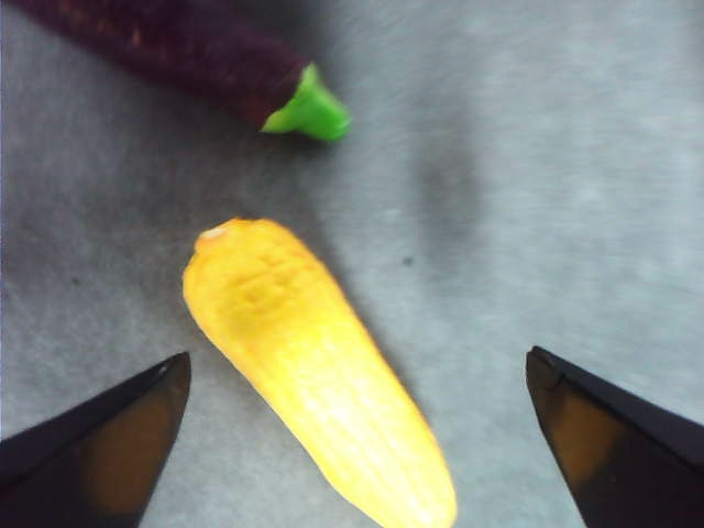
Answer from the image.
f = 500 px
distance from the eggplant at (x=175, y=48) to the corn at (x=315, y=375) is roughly 10.9 cm
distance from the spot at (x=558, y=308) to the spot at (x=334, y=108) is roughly 13.5 cm
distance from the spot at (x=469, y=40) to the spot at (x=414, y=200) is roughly 7.6 cm
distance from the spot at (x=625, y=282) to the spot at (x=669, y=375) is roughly 5.4 cm
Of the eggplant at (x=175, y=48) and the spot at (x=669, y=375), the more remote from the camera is the spot at (x=669, y=375).
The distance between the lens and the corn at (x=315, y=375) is 15.3 cm.
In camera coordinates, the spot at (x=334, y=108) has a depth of 18.7 cm.
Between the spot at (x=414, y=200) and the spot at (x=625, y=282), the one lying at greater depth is the spot at (x=625, y=282).
